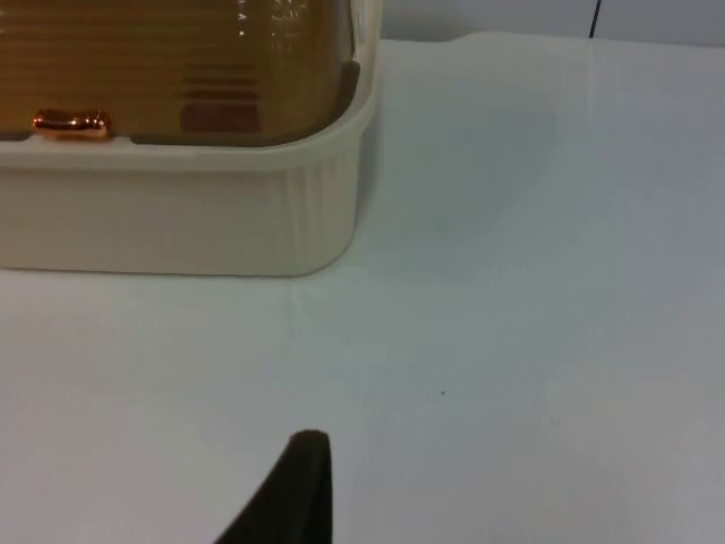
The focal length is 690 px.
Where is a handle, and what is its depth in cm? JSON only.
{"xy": [71, 124], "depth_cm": 39.5}
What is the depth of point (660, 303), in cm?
48.5
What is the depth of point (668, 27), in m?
0.696
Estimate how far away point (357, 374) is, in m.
0.451
